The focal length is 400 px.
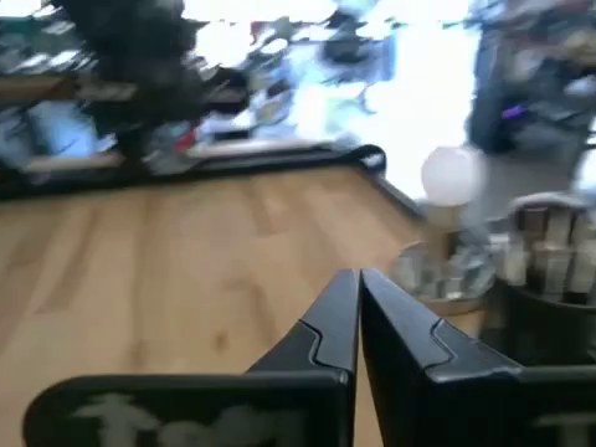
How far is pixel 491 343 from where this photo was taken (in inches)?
11.93

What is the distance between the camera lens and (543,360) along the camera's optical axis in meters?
0.271

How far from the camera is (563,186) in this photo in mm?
2650

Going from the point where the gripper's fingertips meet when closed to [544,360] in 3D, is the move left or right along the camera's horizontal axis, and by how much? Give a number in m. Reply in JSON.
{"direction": "right", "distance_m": 0.155}

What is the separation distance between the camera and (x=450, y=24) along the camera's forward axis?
153.25 inches

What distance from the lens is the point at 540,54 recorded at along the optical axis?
3.082m

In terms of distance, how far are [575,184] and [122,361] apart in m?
3.176

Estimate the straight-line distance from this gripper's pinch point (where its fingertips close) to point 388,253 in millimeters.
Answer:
373

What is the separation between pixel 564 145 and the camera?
122.82 inches

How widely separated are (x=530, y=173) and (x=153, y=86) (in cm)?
309.8

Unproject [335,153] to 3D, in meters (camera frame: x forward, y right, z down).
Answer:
(0.729, 0.070, -0.127)

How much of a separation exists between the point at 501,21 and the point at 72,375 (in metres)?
4.124

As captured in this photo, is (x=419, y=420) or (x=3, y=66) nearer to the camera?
(x=419, y=420)

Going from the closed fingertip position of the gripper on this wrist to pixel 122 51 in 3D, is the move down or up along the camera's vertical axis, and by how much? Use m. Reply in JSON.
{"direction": "up", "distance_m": 0.197}

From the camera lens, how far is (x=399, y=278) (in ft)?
1.334

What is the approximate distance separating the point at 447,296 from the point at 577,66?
3.423m

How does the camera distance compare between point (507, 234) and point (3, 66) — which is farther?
point (3, 66)

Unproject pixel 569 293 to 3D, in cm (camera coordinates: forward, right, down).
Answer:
(27.9, 19.8, 5.1)

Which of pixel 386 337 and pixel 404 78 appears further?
pixel 404 78

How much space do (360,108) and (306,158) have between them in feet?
12.606

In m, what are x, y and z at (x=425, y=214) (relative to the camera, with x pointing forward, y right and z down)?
(0.368, 0.118, -0.009)

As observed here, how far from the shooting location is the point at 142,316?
1.273 feet

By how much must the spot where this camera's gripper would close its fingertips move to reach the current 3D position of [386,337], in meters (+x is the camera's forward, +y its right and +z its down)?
(-0.030, -0.001, 0.004)

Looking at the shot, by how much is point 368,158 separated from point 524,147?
3.214m

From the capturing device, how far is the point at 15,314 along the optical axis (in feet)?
1.286

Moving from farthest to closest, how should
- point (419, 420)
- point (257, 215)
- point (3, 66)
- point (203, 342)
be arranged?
point (3, 66), point (257, 215), point (203, 342), point (419, 420)

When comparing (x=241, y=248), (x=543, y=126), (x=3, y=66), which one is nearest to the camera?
(x=241, y=248)
